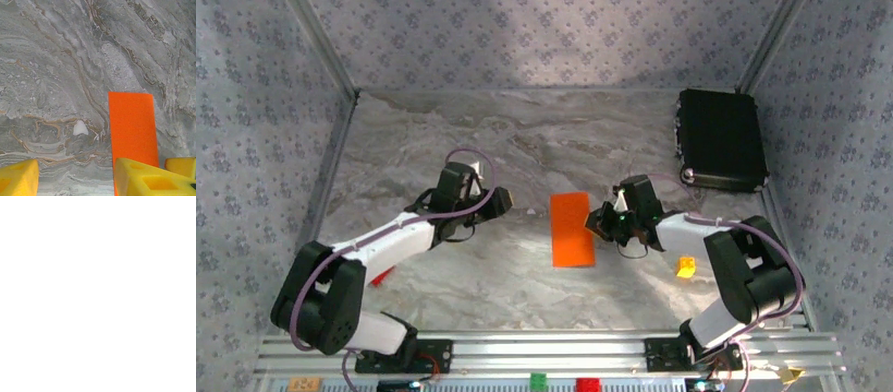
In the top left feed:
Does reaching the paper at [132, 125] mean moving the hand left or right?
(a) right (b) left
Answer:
(a) right
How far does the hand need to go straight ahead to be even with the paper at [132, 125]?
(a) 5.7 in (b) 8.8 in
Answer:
(a) 5.7 in
